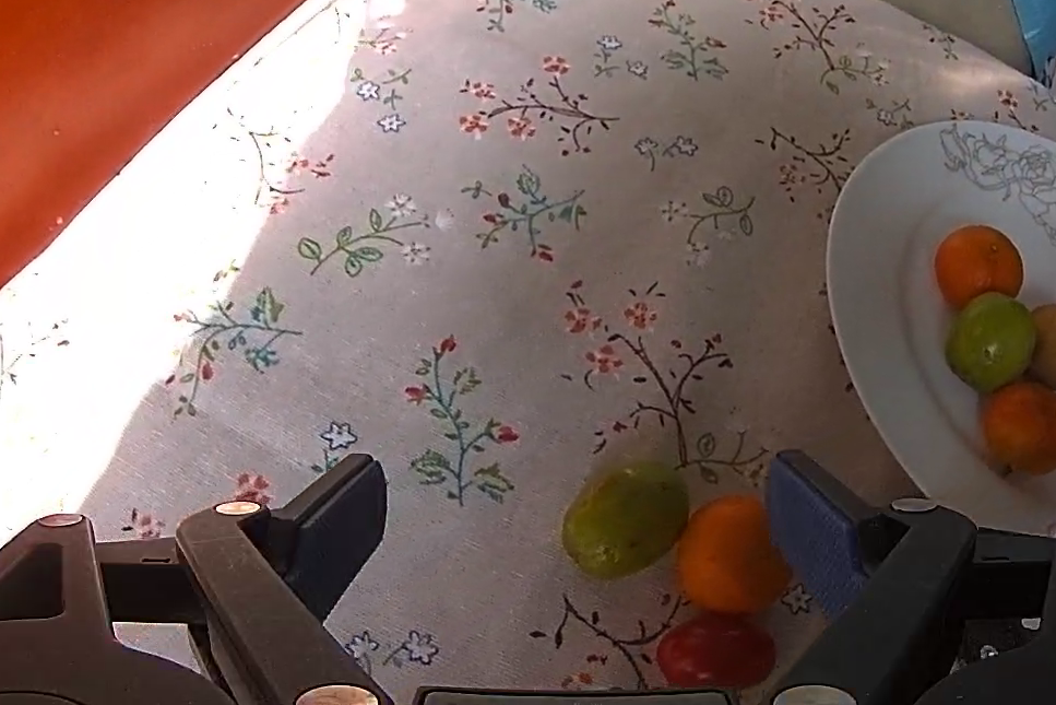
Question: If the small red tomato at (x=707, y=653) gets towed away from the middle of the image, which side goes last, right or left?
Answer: left

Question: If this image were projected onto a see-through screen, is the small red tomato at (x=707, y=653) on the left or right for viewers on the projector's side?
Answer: right

